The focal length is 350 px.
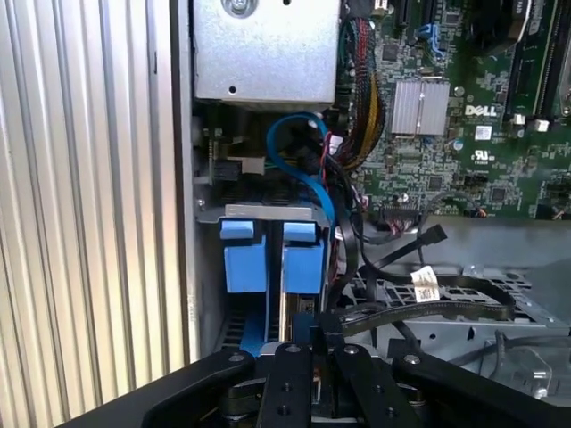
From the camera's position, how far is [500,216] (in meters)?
0.32

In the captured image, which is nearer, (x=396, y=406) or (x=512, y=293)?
(x=396, y=406)

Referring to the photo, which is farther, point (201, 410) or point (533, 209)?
point (533, 209)

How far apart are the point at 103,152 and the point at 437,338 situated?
12.88 inches

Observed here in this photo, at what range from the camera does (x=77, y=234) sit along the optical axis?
345 mm

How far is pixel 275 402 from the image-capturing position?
0.265 feet

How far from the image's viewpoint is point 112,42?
305 mm

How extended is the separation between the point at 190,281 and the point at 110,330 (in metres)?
0.26

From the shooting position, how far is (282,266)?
18.8cm

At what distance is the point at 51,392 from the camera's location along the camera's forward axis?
388 millimetres

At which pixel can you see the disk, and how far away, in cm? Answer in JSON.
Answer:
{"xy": [302, 259], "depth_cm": 18.5}

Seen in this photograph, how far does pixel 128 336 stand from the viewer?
0.38m

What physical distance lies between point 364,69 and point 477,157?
0.15 metres

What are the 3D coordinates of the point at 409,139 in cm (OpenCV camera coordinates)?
(10.5, -6.7, 30.0)

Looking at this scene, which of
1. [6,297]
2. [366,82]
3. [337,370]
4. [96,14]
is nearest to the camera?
[337,370]

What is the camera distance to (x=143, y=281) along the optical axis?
1.181 ft

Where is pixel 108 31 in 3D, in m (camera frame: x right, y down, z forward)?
(-0.155, -0.162, 0.304)

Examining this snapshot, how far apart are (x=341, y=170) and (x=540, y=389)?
0.17 metres
